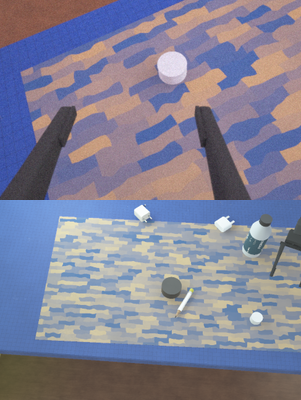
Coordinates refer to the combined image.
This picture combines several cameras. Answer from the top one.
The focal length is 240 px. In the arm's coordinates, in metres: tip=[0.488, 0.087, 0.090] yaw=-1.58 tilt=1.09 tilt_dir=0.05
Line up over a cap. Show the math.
Cap: pixel (172, 68)
Spot straight below the gripper: (153, 147)
Gap right in the picture: about 0.019 m
Gap up in the picture: about 0.071 m
Picture right, in the arm's axes = (cos(yaw), sin(yaw)) = (cos(-1.58), sin(-1.58)) = (-0.009, -1.000)
Picture up, in the arm's axes = (-sin(yaw), cos(yaw)) = (1.000, -0.009)
Move = gap right * picture right + gap up * picture up = 0.019 * (-0.009, -1.000) + 0.071 * (1.000, -0.009) = (0.071, -0.020) m
New position = tip + move = (0.488, 0.087) + (0.071, -0.020) = (0.559, 0.067) m
Length of the move = sqrt(0.071^2 + (-0.020)^2) = 0.074 m
Lined up before moving (within 0.02 m)? 0.074 >= 0.02, so no
